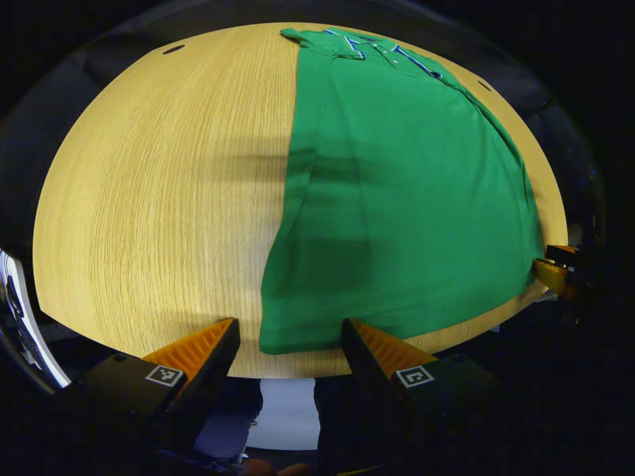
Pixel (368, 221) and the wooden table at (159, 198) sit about 15.8 cm from each other.
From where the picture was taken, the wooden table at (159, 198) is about 12.6 cm away.
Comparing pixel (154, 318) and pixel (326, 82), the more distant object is pixel (326, 82).
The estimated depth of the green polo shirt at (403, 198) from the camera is 15.4 cm.
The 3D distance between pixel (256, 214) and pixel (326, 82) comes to 18.0 cm.
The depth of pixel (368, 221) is 14.7 cm.
